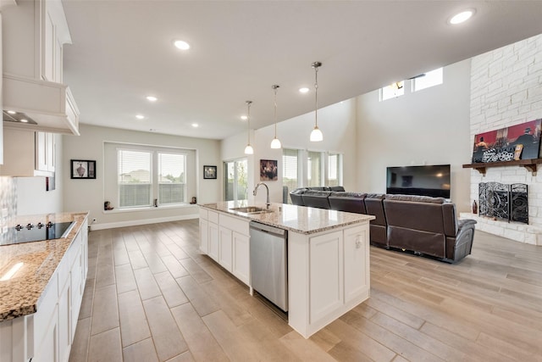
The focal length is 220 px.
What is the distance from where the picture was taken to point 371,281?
282cm

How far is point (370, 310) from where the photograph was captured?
2.21 m

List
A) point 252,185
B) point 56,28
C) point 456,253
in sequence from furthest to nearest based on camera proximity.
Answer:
point 252,185, point 456,253, point 56,28

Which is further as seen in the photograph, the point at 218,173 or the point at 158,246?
the point at 218,173

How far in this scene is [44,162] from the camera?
1834 millimetres

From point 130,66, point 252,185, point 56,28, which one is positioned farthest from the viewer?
point 252,185

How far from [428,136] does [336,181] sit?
3.18m

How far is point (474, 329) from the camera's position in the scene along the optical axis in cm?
191

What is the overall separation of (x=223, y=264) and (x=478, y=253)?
13.6 ft

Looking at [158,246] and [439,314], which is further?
[158,246]

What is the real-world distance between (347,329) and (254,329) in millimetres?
811

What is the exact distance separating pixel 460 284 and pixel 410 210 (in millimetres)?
1116

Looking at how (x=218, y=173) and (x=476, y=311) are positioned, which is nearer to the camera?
(x=476, y=311)

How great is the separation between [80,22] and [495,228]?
7.57 metres

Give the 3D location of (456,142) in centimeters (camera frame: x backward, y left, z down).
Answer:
(-642, -532, -111)

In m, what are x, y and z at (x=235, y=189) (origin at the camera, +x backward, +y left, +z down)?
(-7.07, 1.14, 0.27)

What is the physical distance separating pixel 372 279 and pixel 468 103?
6262 millimetres

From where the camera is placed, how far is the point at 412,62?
262 centimetres

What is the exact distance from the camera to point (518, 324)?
77.3 inches

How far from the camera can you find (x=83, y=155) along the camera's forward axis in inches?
216

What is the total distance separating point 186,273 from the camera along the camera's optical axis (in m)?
3.10

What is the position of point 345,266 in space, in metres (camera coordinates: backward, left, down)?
(-2.17, -0.72, 0.83)

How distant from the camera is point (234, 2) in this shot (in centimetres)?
171
